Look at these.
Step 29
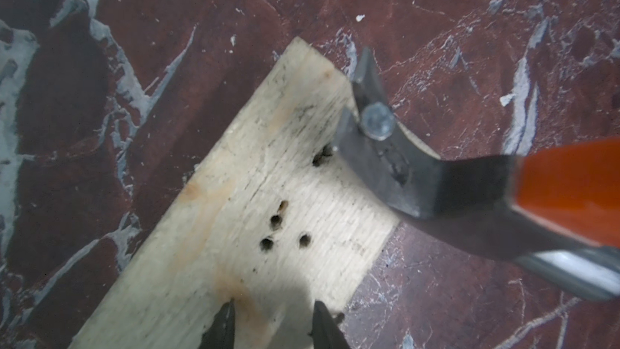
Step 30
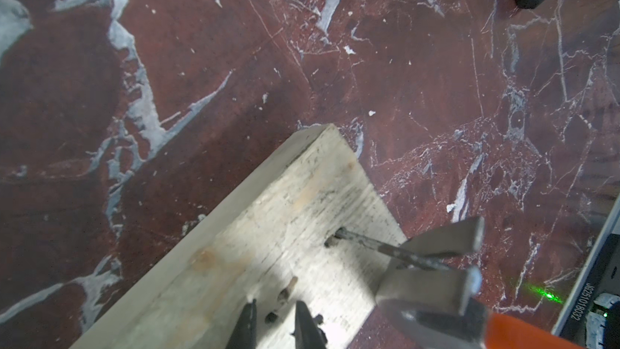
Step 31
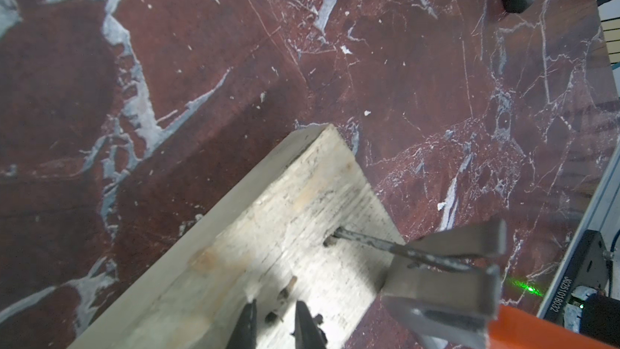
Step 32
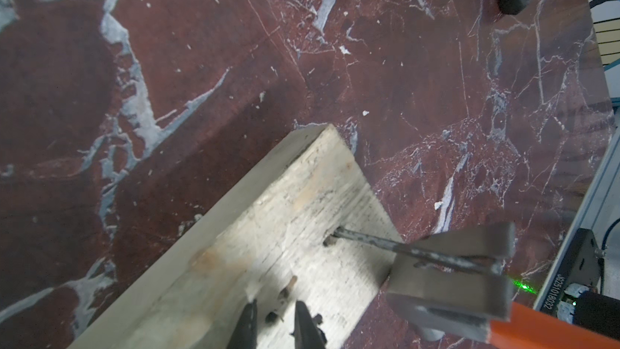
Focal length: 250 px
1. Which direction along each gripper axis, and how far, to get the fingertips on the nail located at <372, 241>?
right: 4.4 cm, then up: 1.2 cm, then forward: 2.3 cm
